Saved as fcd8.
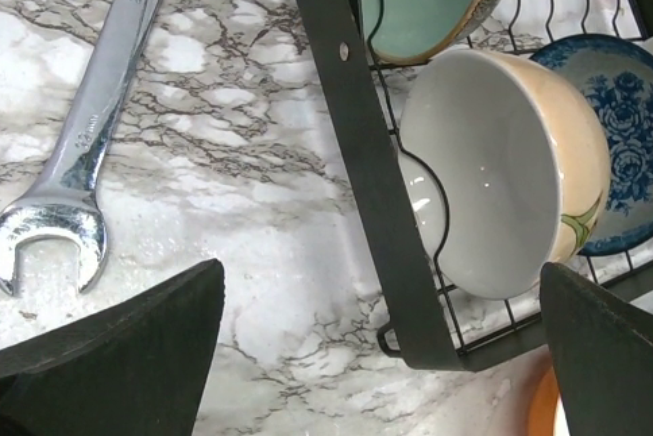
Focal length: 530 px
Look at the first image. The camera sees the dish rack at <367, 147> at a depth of 245 millimeters.
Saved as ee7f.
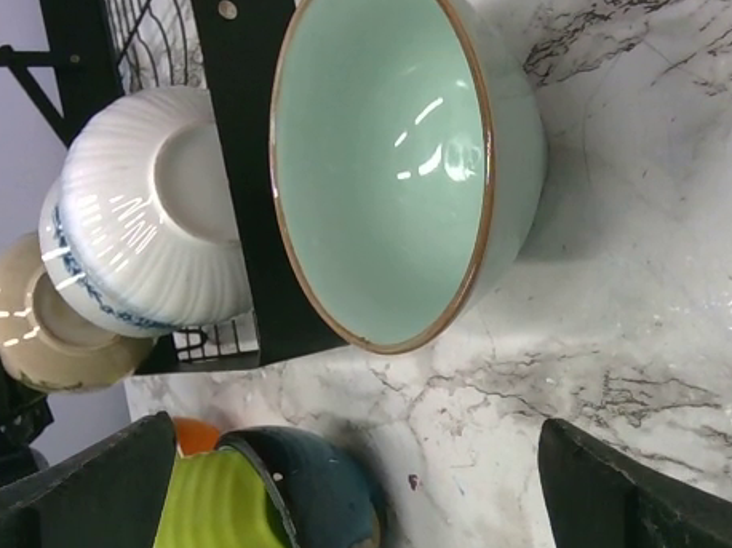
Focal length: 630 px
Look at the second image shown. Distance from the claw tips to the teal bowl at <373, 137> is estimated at 134 millimeters.
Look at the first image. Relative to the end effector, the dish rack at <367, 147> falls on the left.
